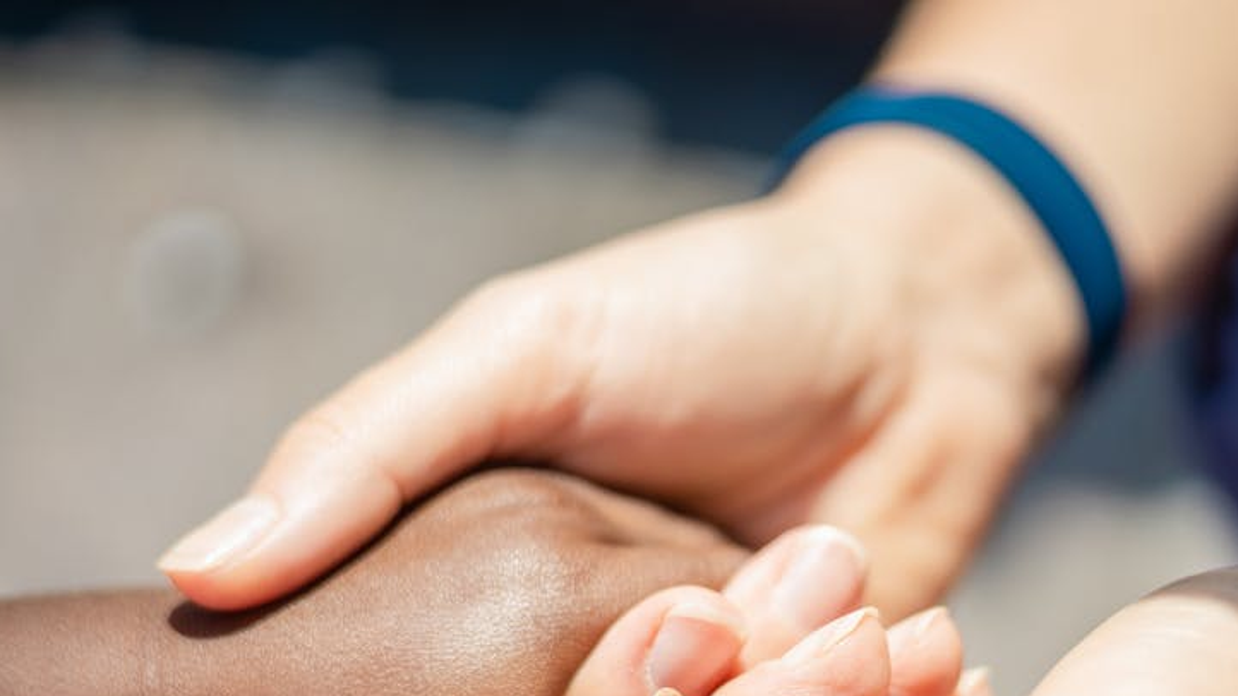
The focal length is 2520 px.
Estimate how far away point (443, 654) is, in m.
0.369
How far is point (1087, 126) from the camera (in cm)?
45.4
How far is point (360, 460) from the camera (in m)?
0.376
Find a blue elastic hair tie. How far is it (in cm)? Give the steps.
Location: (1010, 167)
Opposite edges: (856, 90), (1127, 290)
Size in pixels = sqrt((1127 - 856)^2 + (290 - 90)^2) = 337 px
Physical size ≈ 6.0 cm
Depth = focal length * physical size / size in pixels = 2520 * 6.0 / 337 = 44.9 cm
